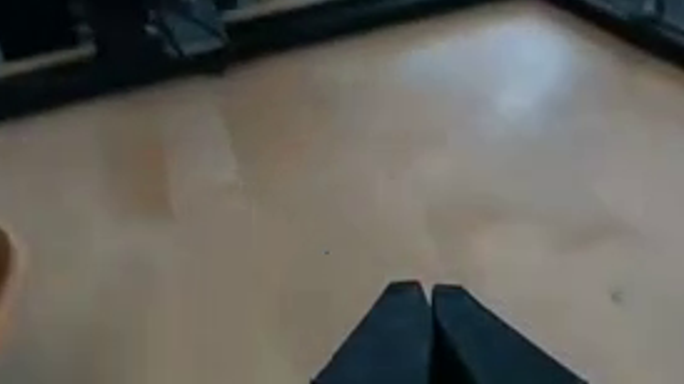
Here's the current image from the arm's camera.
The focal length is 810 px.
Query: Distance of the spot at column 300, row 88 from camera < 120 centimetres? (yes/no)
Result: Yes.
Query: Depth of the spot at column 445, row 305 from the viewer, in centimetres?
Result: 9.8 centimetres.
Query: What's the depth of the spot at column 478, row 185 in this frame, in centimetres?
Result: 44.6 centimetres.
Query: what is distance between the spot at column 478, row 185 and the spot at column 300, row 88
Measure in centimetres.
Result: 22.3 centimetres.
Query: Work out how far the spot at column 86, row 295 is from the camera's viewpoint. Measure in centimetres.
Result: 41.3 centimetres.
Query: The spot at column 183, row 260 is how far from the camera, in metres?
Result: 0.427 metres.
